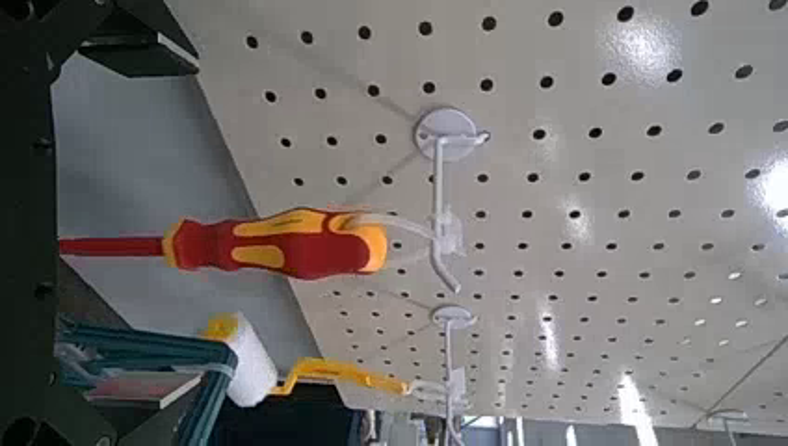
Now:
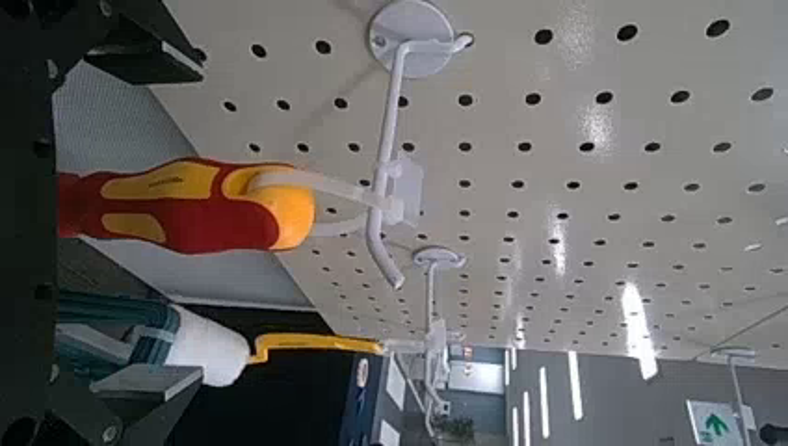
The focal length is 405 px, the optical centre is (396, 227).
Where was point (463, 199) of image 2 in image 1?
[478, 259]
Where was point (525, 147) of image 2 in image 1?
[527, 215]
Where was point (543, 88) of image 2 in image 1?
[540, 169]
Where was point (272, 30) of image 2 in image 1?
[344, 126]
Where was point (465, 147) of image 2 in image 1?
[481, 215]
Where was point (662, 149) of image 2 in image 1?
[631, 215]
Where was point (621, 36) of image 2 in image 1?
[591, 135]
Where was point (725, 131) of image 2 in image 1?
[674, 200]
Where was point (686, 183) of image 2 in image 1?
[654, 242]
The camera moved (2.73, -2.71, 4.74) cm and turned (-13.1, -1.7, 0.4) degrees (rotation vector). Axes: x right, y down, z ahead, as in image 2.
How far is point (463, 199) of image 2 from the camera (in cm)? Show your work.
In image 1: (478, 259)
Lens distortion: small
Corrected for the turn = (478, 259) rotated by (13.1, 1.7, -0.4) degrees = (491, 165)
Shift in y = 165 - 199 = -34 px
Pixels from centre = 165 - 227 = -62 px
Depth = (focal length × move down - pixels from centre × move ahead) / shift = (405 × (-2.71) - (-62) × 4.74) / (-34) = (-1097.55 - (-293.88)) / (-34) = -803.67 / (-34) = 23.6 cm
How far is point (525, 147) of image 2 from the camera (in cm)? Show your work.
In image 1: (527, 215)
Lens distortion: small
Corrected for the turn = (527, 215) rotated by (13.1, 1.7, -0.4) degrees = (545, 118)
Shift in y = 118 - 147 = -29 px
Pixels from centre = 118 - 227 = -109 px
Depth = (focal length × move down - pixels from centre × move ahead) / shift = (405 × (-2.71) - (-109) × 4.74) / (-29) = (-1097.55 - (-516.66)) / (-29) = -580.89 / (-29) = 20.0 cm
